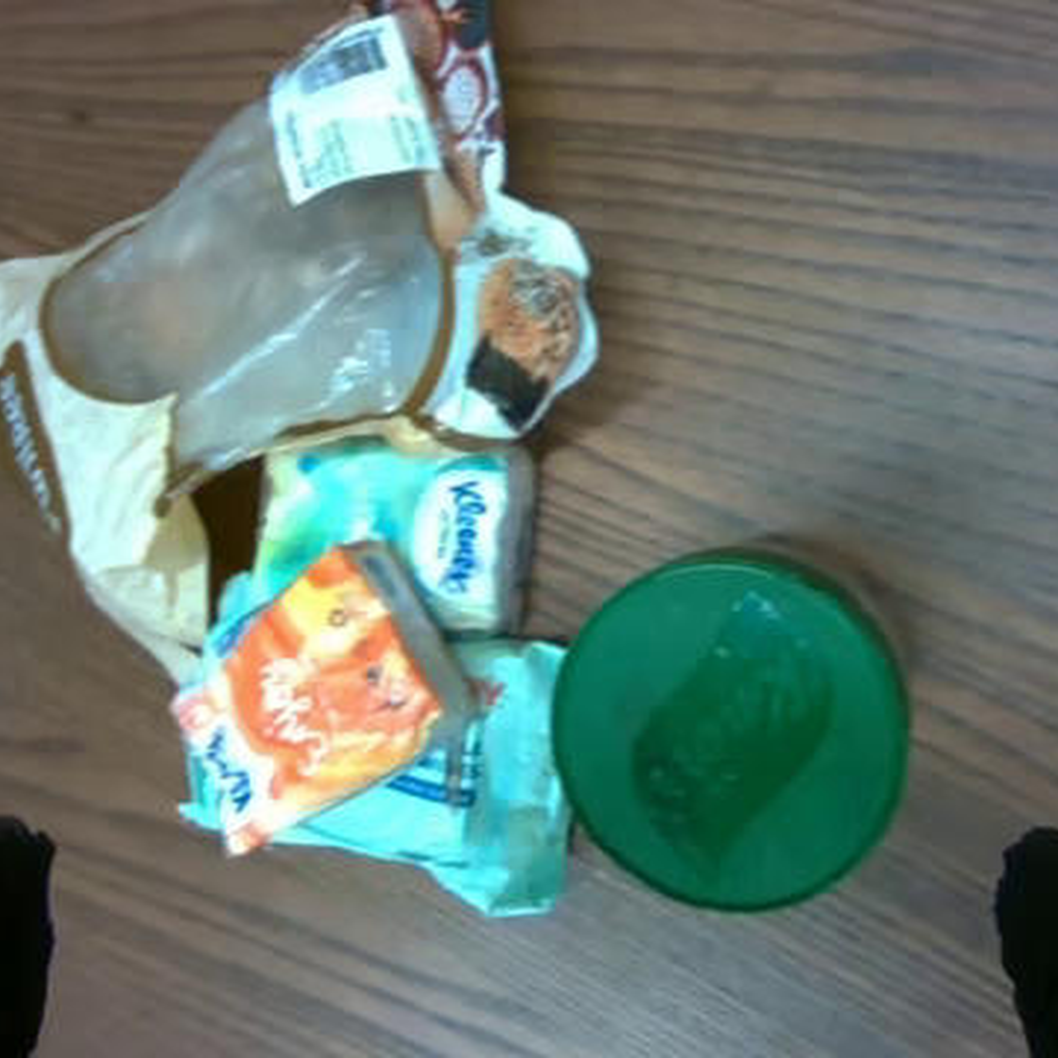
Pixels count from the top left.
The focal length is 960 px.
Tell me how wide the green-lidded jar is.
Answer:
64 millimetres
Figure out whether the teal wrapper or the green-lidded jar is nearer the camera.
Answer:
The green-lidded jar
